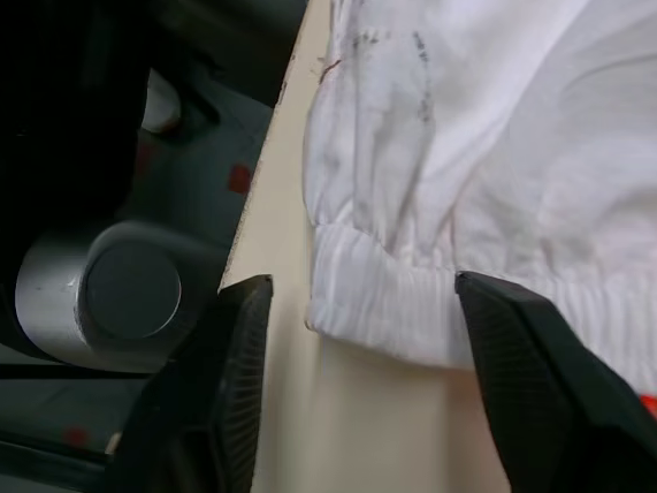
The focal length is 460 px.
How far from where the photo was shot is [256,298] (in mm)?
85

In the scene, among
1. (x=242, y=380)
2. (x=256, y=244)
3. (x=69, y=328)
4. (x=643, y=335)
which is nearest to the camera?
(x=242, y=380)

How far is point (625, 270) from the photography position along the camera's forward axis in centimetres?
10.4

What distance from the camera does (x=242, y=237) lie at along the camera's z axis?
0.495 feet

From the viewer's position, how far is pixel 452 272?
108 mm

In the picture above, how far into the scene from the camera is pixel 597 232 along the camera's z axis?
10.5 cm

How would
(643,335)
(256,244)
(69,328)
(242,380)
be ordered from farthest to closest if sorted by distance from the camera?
(69,328), (256,244), (643,335), (242,380)

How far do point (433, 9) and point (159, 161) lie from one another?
82.7 centimetres

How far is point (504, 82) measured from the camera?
4.83 inches

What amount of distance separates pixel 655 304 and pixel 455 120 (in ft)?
0.206

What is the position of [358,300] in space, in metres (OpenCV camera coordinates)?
(0.007, 0.012, 0.099)

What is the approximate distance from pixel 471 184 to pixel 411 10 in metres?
0.050

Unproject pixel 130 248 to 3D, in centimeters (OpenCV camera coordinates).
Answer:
(-12.0, 0.1, 27.1)

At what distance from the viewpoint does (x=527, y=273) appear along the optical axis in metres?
0.107

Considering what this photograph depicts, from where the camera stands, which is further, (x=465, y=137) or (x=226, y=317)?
(x=465, y=137)

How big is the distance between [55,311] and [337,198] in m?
0.210

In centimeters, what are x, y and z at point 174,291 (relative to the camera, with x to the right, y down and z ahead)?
(-9.9, 2.9, 28.9)

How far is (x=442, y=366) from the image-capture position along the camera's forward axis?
0.341 feet

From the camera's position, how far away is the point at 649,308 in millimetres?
100

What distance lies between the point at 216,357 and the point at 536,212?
0.265 ft

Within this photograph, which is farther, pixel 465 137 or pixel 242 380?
pixel 465 137

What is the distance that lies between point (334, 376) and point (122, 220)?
0.216 meters

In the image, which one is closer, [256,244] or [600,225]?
[600,225]
